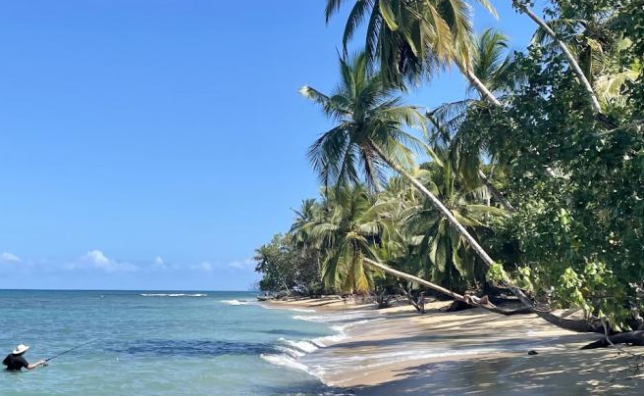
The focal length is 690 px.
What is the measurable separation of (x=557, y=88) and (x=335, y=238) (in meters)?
32.4

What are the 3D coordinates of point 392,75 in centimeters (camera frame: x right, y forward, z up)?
(194, 1929, 330)

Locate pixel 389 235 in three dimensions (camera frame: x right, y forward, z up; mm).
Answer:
(4359, 44344, -2478)

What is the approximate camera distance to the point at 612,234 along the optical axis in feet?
34.1

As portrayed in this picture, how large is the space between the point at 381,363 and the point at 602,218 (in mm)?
7737

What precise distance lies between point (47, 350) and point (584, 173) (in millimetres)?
19952

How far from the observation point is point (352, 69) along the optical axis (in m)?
23.9

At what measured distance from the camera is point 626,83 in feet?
37.2

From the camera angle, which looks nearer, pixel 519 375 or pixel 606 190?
pixel 606 190

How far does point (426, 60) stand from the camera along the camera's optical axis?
18535 mm

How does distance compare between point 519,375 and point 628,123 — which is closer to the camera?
point 628,123

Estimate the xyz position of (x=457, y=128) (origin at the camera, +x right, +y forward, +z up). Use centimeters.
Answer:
(449, 2295, 224)

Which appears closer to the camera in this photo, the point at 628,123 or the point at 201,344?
the point at 628,123

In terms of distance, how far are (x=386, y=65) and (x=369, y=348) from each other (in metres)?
9.08

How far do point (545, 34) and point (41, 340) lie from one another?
2254 cm

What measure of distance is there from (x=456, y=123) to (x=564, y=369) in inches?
512

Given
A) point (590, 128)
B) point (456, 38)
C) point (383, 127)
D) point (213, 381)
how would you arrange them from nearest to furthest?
point (590, 128) < point (213, 381) < point (456, 38) < point (383, 127)

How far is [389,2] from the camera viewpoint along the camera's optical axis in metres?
17.9

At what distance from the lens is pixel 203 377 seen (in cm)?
1535

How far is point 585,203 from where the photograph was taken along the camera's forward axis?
1132 cm

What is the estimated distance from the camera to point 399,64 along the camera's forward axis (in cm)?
1894

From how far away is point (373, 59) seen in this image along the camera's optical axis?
19.5 metres

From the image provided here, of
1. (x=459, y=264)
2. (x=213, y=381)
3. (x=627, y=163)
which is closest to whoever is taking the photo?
(x=627, y=163)
